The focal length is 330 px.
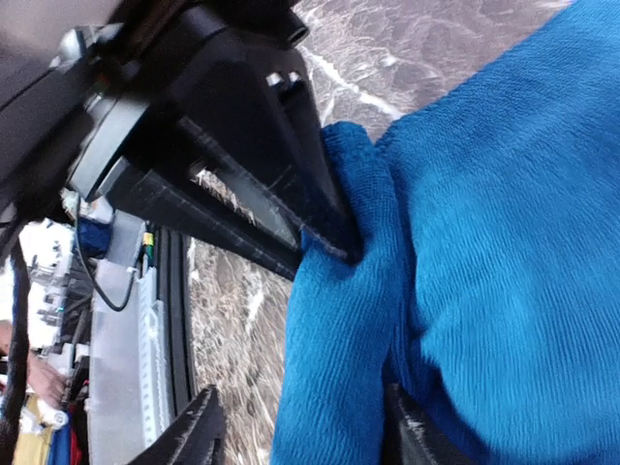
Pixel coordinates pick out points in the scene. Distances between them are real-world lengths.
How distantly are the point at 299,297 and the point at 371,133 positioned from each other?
93 mm

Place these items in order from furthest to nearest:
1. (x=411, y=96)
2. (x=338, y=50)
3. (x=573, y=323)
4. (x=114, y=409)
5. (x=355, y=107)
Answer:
(x=114, y=409) → (x=338, y=50) → (x=355, y=107) → (x=411, y=96) → (x=573, y=323)

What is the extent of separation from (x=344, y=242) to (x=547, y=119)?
0.257ft

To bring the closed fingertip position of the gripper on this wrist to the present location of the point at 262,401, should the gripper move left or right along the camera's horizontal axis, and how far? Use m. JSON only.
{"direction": "left", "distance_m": 0.020}

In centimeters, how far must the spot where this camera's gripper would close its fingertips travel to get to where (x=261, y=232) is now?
5.4

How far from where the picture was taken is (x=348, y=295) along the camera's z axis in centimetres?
9.0

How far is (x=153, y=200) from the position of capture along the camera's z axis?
0.085m

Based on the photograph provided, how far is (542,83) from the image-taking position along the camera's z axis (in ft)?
0.281

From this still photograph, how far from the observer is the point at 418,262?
0.099m

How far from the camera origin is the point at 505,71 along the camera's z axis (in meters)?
0.098

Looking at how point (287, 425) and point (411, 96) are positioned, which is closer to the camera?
point (287, 425)

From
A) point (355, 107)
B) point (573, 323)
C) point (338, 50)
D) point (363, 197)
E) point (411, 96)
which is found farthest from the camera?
point (338, 50)

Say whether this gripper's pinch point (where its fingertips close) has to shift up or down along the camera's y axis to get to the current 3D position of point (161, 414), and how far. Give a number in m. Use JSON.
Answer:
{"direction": "down", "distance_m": 0.099}

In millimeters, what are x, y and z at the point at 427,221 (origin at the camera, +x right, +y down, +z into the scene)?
(40, -4, 100)

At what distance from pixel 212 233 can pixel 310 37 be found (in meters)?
0.208

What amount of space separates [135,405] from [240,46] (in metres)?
0.356

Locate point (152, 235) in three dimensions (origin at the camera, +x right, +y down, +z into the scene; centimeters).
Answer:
(-18.3, 0.3, 38.2)

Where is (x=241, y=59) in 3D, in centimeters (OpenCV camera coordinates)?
(-1.3, -3.7, 6.3)

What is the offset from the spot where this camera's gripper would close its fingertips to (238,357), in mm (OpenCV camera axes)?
(-36, 20, 87)

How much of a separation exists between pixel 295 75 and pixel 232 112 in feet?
0.158

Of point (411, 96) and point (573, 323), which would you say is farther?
point (411, 96)

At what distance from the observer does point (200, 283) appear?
24.5cm

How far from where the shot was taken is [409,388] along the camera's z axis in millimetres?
88

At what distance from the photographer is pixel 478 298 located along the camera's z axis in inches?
3.22

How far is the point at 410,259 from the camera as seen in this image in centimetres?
10.2

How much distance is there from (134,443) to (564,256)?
1.274 ft

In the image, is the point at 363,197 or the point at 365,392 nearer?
the point at 365,392
